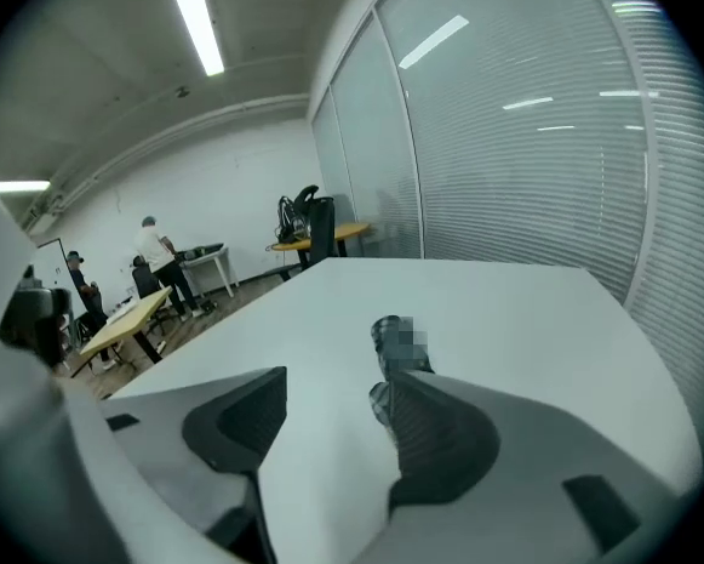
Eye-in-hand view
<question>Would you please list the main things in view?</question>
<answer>There are gripper jaws, a white table, a small dark patterned object, other tables, chairs, a glass partition, ceiling lights and people in the background.</answer>
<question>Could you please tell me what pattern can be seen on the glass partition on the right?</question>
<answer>Thin horizontal lines</answer>
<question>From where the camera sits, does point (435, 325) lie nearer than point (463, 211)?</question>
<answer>Yep</answer>
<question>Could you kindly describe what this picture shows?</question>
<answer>A gripper is positioned over a white table with a small dark object on it, in a room with a glass partition, other tables and people in the background.</answer>
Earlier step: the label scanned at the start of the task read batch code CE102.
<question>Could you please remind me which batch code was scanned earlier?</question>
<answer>The batch code scanned earlier was CE102.</answer>
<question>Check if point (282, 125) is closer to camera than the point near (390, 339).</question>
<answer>Nope</answer>
